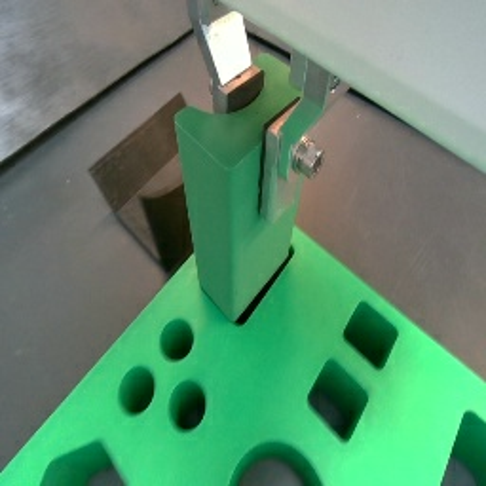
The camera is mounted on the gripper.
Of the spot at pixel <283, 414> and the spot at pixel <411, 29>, the spot at pixel <283, 414> is lower.
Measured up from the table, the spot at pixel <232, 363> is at 49 mm.
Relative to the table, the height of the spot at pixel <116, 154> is 33 mm.
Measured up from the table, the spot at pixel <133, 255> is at 0 mm.
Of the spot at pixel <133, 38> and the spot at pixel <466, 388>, the spot at pixel <133, 38> is lower.
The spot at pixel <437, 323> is 0 mm above the table.
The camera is 226 mm above the table.
